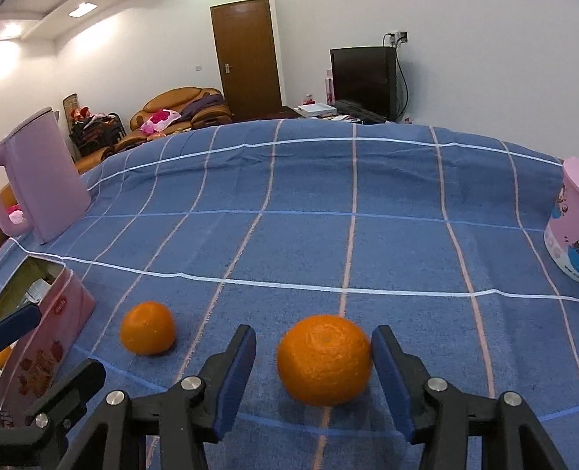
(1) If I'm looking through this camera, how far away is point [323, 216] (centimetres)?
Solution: 24.5 cm
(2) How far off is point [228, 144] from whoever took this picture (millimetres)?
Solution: 313 mm
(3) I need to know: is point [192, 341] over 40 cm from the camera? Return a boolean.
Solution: false
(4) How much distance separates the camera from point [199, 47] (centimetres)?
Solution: 315.7 cm
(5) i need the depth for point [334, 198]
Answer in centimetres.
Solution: 26.0 cm
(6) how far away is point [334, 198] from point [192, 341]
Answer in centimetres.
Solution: 18.1 cm
